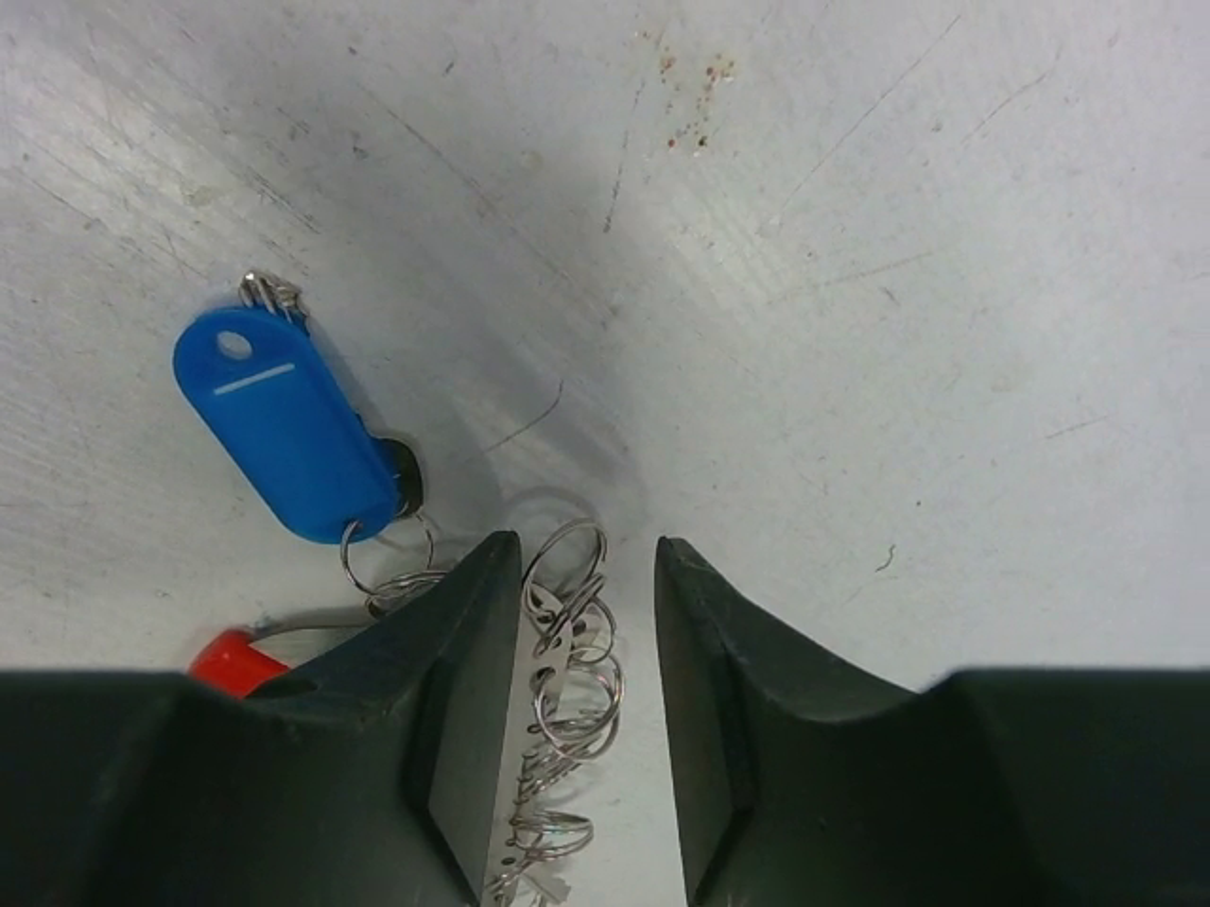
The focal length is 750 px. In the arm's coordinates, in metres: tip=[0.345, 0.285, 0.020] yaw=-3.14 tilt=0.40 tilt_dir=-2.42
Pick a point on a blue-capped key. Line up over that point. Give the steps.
Blue-capped key: pixel (254, 376)
Where the gripper would land: (571, 511)
Gap right in the image ≈ -0.052 m
Gap up in the image ≈ 0.042 m
Image right, in the arm's axes = (cos(yaw), sin(yaw)) = (cos(-3.14), sin(-3.14)) = (-1.000, -0.002)
Image up, in the arm's axes = (-sin(yaw), cos(yaw)) = (0.002, -1.000)
Move = gap right * image right + gap up * image up = -0.052 * (-1.000, -0.002) + 0.042 * (0.002, -1.000) = (0.052, -0.042) m
Target = tip + move = (0.345, 0.285) + (0.052, -0.042) = (0.397, 0.243) m
Distance to move = sqrt(0.052^2 + (-0.042)^2) = 0.067 m
Lined up before the move (within 0.02 m)? 0.067 >= 0.02, so no
